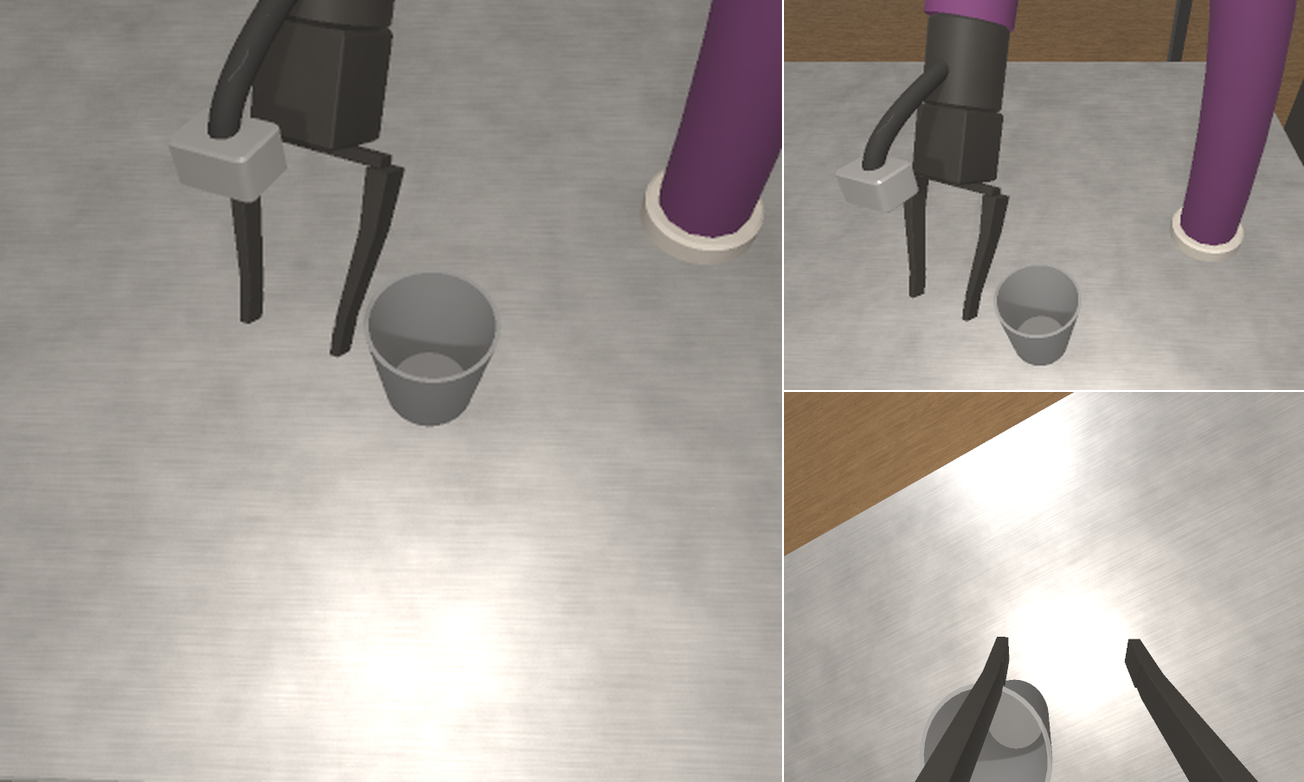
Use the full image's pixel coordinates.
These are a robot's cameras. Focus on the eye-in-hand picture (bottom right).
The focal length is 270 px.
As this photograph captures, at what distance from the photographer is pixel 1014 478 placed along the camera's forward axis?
283mm

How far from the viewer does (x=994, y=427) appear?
1.11 metres

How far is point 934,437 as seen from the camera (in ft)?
3.77

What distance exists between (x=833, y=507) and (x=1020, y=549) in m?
1.31

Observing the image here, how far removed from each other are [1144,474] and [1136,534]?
0.196 feet

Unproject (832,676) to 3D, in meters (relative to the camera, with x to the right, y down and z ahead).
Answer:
(-0.221, 0.093, 0.283)

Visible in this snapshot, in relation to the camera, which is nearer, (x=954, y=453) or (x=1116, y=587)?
(x=1116, y=587)

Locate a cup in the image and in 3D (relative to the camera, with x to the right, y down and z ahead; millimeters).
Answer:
(1005, 741), at (-35, 137, 245)

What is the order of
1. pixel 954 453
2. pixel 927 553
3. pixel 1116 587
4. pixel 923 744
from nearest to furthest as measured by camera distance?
pixel 923 744 → pixel 1116 587 → pixel 927 553 → pixel 954 453

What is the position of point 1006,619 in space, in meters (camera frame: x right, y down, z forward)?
(-0.036, 0.032, 0.264)

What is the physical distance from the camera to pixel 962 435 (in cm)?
112.8

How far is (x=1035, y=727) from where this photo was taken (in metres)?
0.24

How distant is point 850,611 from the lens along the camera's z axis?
290 millimetres

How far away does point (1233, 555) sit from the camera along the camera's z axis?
9.52 inches

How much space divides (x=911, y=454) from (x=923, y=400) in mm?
255

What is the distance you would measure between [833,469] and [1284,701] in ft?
5.32

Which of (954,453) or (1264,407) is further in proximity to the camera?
(954,453)

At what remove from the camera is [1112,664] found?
0.801 feet
